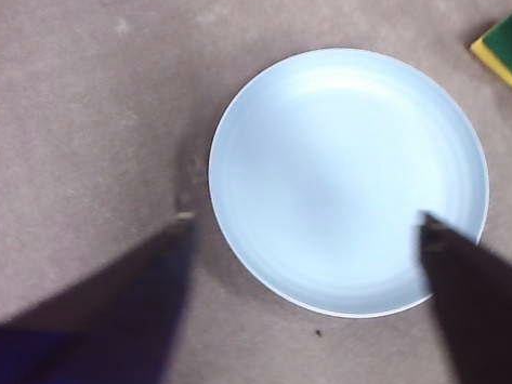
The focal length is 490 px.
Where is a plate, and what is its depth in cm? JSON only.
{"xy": [340, 144], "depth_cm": 38.5}
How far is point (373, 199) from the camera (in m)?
0.369
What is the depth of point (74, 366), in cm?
7.5
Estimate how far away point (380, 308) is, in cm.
32.0
